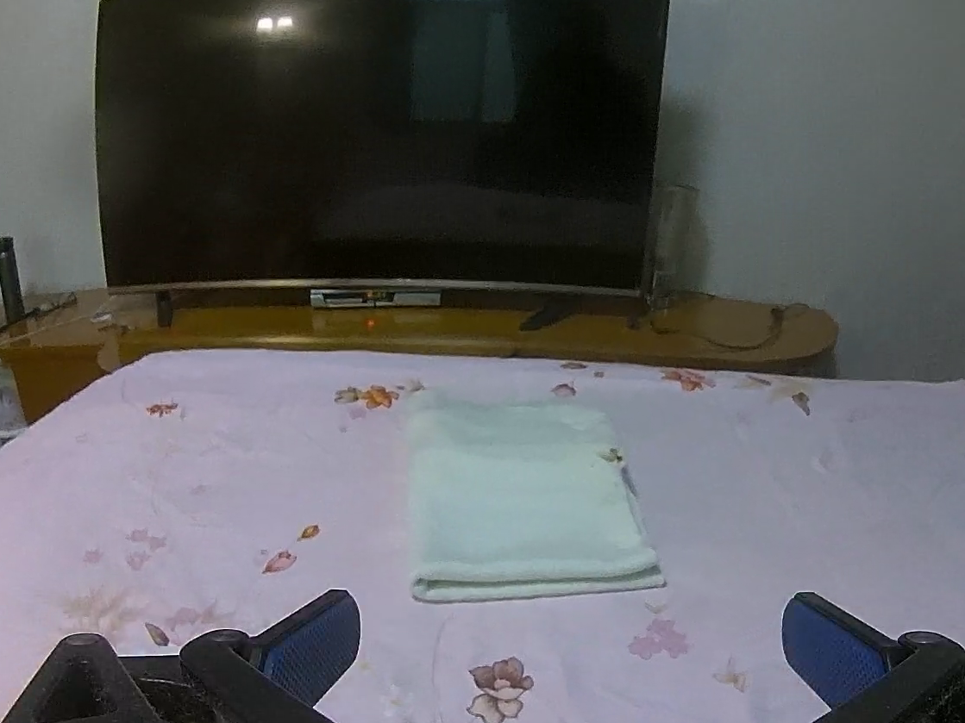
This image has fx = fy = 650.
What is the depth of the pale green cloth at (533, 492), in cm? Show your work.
Physical size ≈ 20.7 cm
Opposite edges: (407, 498), (632, 489)
Size in the image = sqrt((632 - 407)^2 + (498 - 489)^2) = 225 px
Distance from the camera = focal length * physical size / size in the image = 650 * 20.7 / 225 = 59.8 cm
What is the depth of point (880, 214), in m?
1.44
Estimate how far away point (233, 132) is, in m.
1.04
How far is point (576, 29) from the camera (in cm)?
101.5
